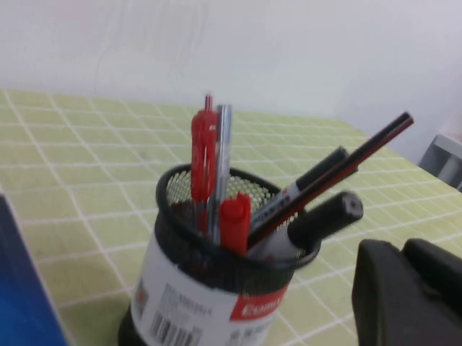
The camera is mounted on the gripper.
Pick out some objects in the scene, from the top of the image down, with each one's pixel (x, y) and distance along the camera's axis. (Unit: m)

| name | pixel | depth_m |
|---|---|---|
| silver pen | [224, 112] | 0.250 |
| red pen | [203, 124] | 0.244 |
| black marker | [289, 193] | 0.241 |
| black marker | [345, 208] | 0.184 |
| red pen | [234, 213] | 0.191 |
| black mesh pen holder | [203, 289] | 0.205 |
| blue box | [27, 318] | 0.174 |

